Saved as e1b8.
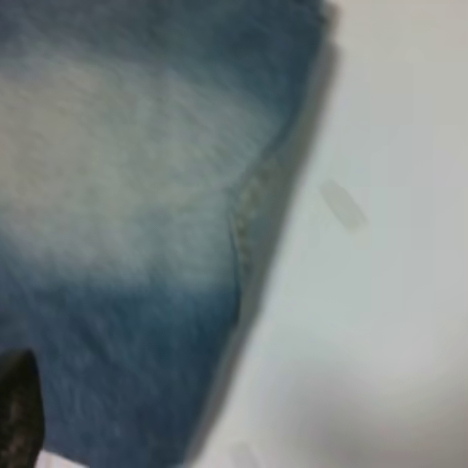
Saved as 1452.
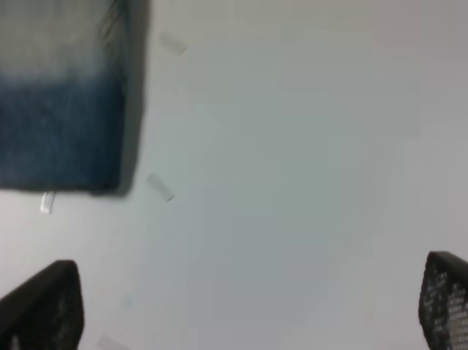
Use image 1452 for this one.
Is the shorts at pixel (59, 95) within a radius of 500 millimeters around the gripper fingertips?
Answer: Yes
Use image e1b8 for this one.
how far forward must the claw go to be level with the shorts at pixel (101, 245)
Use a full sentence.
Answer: Measured along the approach axis, the fingertips are short of the shorts at pixel (101, 245) by 138 millimeters.
